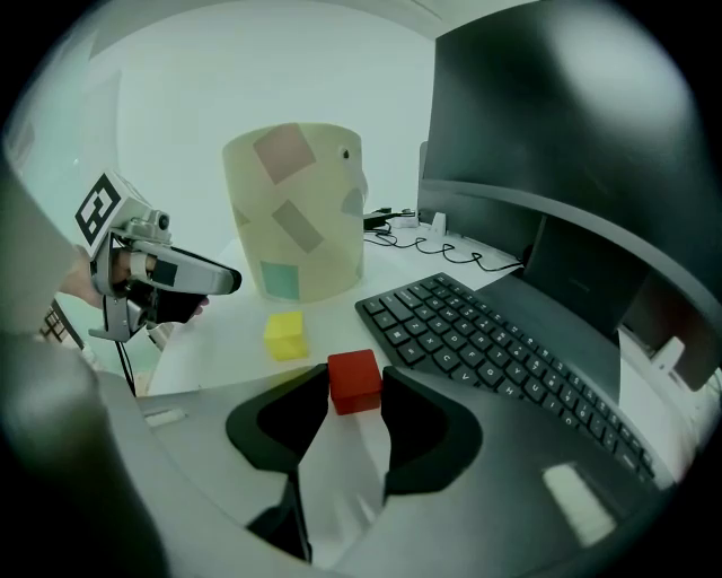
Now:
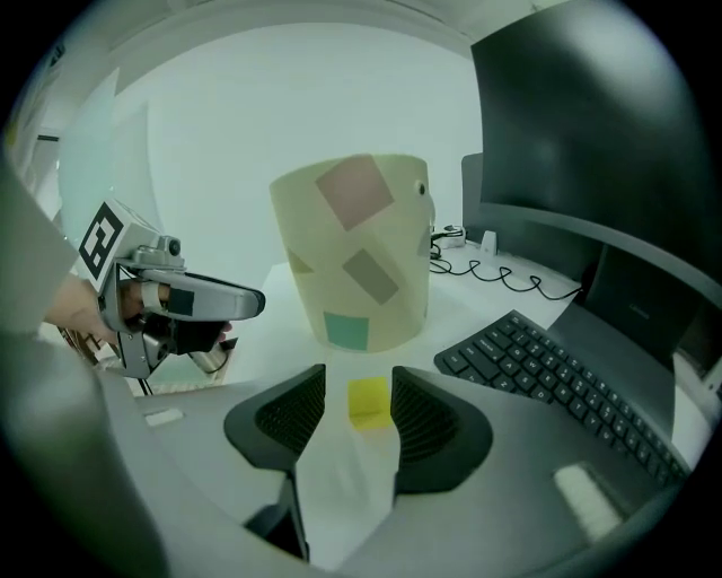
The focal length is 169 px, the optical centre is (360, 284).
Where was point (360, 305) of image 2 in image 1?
[289, 253]
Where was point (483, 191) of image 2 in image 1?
[426, 168]
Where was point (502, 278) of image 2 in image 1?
[443, 251]
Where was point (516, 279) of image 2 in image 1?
[456, 253]
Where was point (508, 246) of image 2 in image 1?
[457, 227]
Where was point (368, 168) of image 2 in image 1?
[294, 134]
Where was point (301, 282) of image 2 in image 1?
[243, 234]
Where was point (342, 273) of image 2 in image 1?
[272, 222]
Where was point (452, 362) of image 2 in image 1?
[370, 307]
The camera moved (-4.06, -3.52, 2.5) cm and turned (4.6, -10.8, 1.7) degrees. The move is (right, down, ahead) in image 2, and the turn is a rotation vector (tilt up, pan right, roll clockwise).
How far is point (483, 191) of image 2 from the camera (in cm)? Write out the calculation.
In image 1: (426, 168)
Lens distortion: too large to triangulate
Estimated depth ~ 21.3 cm
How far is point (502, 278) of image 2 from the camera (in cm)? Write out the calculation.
In image 1: (443, 251)
Lens distortion: too large to triangulate
Estimated depth ~ 26.3 cm
